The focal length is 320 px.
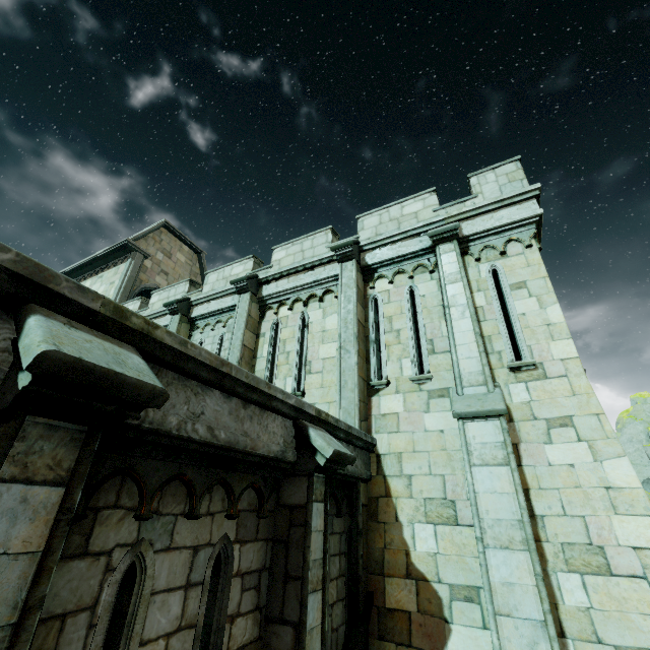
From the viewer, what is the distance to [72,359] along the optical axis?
5.65 feet

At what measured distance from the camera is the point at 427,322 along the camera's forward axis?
25.2 ft

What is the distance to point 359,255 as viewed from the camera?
922 cm

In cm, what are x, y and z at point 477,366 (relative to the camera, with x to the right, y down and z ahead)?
(301, 81, 639)

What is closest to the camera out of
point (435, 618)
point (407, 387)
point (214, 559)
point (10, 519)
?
point (10, 519)

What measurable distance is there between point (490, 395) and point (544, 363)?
128 centimetres

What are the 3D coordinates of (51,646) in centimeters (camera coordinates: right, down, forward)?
(-173, 203, 205)

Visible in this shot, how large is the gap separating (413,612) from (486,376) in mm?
4121

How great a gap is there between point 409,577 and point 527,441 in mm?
3068

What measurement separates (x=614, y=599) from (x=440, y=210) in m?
8.05

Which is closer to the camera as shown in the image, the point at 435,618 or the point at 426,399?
the point at 435,618

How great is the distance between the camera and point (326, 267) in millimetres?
9773

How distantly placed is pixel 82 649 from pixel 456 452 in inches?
224

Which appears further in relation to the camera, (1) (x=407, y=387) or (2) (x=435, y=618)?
(1) (x=407, y=387)

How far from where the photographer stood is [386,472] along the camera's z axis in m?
6.50

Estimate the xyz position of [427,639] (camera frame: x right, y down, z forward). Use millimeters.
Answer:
(1564, 4817, 4980)

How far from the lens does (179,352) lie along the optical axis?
2.94 metres

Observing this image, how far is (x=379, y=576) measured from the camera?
567cm

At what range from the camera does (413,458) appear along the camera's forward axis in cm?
640

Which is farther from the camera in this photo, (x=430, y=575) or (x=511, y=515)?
(x=430, y=575)

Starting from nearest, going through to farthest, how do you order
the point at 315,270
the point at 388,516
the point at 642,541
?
the point at 642,541 → the point at 388,516 → the point at 315,270

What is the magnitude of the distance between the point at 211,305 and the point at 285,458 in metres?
8.66

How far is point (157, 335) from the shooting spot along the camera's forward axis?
2750 mm
